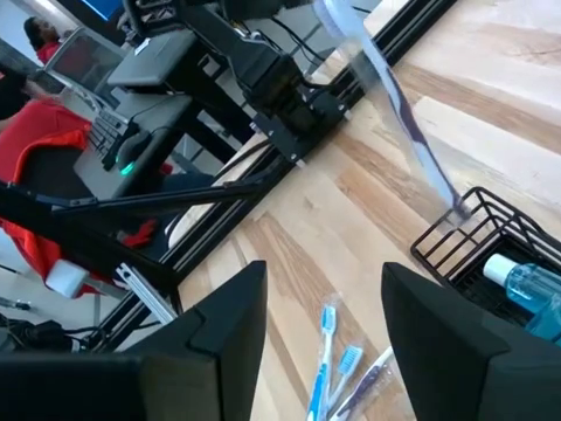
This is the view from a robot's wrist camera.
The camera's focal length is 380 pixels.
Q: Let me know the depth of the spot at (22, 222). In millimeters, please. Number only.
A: 512
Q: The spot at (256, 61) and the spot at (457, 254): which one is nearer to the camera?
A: spot at (457, 254)
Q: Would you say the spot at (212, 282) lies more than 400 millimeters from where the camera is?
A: yes
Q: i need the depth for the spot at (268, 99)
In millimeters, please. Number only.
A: 555
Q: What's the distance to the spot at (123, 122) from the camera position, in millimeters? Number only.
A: 1091
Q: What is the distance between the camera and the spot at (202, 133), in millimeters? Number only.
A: 1534
